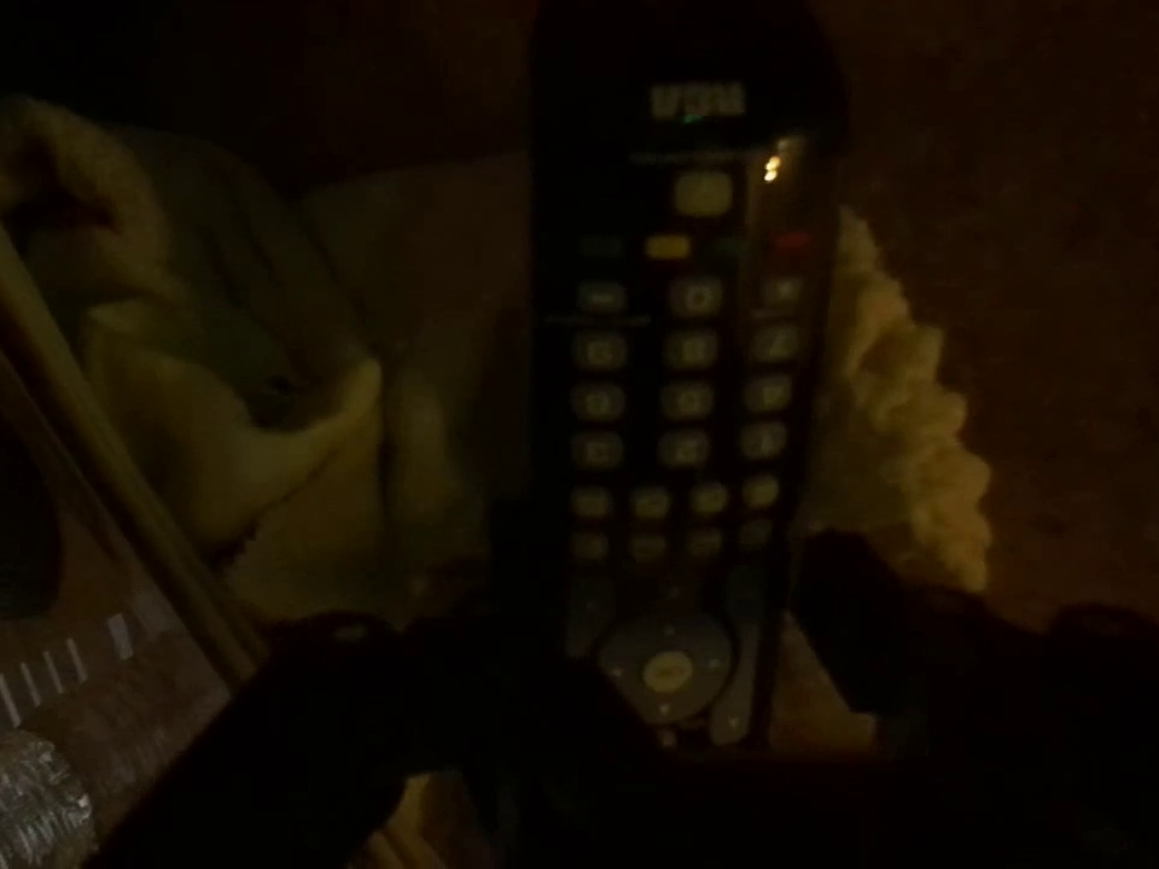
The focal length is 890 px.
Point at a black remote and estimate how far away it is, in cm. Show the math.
Location: (687, 373)
Opposite edges: (532, 364), (817, 379)
Size in the image = √((817 − 532)² + (379 − 364)²) = 285 px
Actual size ≈ 4.4 cm
Distance from the camera = focal length × actual size ÷ size in the image = 890 × 4.4 ÷ 285 = 13.7 cm
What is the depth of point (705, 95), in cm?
12.1
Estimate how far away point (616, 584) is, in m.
0.146
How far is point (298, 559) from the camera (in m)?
0.145
